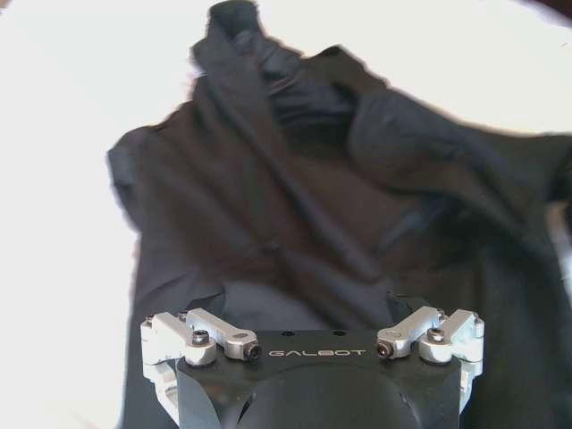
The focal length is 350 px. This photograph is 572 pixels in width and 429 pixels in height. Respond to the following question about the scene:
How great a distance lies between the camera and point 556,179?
0.43 meters

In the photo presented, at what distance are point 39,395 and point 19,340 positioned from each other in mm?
39

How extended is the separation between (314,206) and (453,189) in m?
0.16

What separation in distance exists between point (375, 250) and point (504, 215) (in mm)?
133

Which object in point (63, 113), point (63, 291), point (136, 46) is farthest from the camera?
point (136, 46)

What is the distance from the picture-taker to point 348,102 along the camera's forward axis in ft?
1.37

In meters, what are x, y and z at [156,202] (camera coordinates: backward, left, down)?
(-0.269, 0.100, -0.013)

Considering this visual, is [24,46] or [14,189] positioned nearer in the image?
[14,189]

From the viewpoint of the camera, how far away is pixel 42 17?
0.44m

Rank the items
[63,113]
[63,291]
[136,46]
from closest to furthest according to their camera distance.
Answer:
1. [63,291]
2. [63,113]
3. [136,46]

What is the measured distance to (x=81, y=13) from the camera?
47.8cm

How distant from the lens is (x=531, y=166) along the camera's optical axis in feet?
1.39

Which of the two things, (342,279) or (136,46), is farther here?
(136,46)

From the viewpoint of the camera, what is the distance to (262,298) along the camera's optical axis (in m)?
0.24

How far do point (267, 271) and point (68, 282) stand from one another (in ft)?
0.50

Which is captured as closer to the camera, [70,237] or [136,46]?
[70,237]

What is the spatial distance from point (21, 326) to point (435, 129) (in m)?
0.46

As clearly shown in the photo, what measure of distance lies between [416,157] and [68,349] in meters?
0.39

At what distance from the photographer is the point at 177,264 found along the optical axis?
0.25 m

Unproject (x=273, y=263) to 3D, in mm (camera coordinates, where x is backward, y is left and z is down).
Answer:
(-267, 11, 33)

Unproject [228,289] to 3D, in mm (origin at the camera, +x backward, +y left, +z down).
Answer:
(-242, 41, 48)

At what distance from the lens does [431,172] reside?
15.14 inches

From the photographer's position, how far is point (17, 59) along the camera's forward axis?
377 mm
